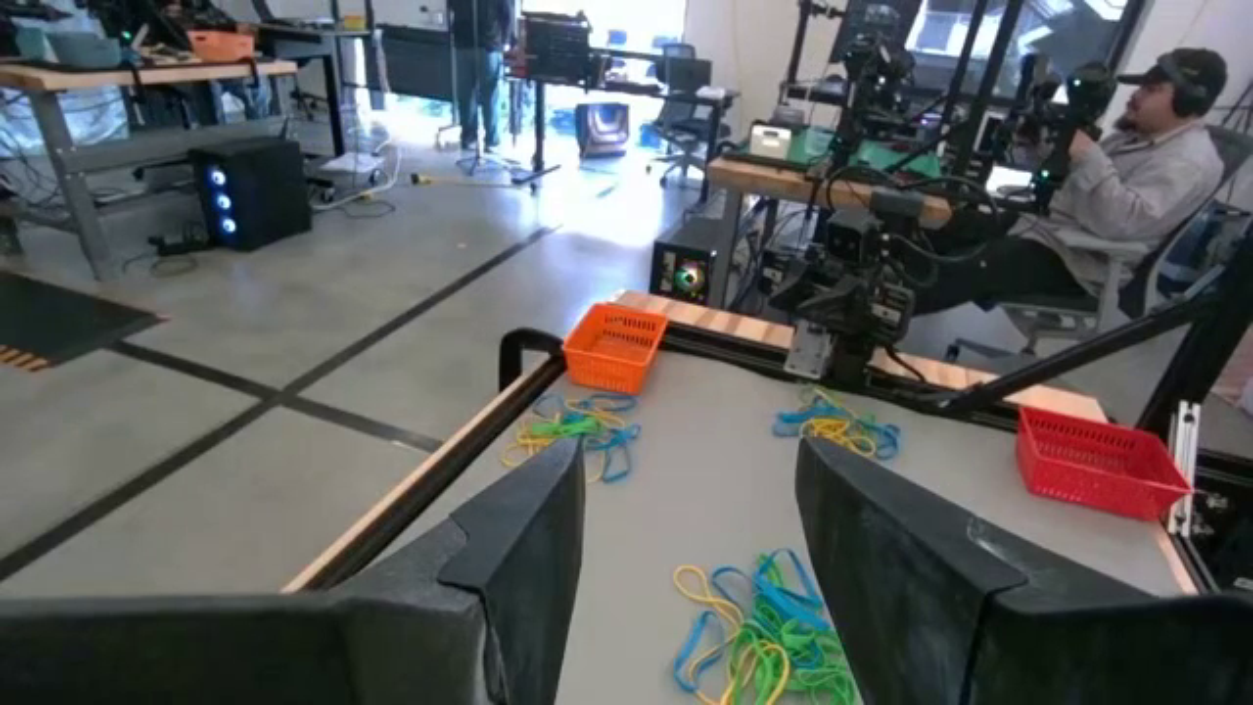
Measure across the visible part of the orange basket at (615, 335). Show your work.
Real size ≈ 12.2 cm
Edge pixels: (567, 338), (652, 356)
Apparent size = √((652 − 567)² + (356 − 338)²) = 87 px
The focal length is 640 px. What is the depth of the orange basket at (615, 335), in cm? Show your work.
Depth = focal length × real size / apparent size = 640 × 12.2 / 87 = 89.7 cm
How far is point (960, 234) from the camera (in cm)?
199.6
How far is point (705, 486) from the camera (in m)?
0.677
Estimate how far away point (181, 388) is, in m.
2.076
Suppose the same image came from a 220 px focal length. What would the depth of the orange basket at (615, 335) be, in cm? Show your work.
Depth = focal length × real size / apparent size = 220 × 12.2 / 87 = 30.9 cm
